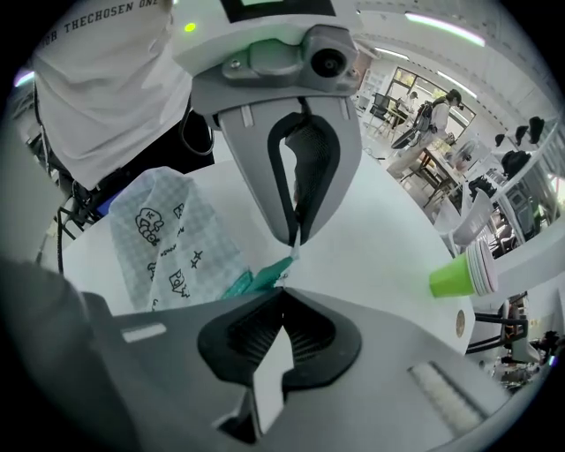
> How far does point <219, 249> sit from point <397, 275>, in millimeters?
approx 230 millimeters
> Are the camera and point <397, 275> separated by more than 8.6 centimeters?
yep
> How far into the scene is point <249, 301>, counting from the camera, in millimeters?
63 millimeters from the camera.
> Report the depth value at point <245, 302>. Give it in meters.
Estimated at 0.061 meters.
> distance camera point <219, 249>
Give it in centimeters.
Around 12.2 centimeters.
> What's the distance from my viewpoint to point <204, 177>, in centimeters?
It's roughly 18.3 centimeters from the lens.
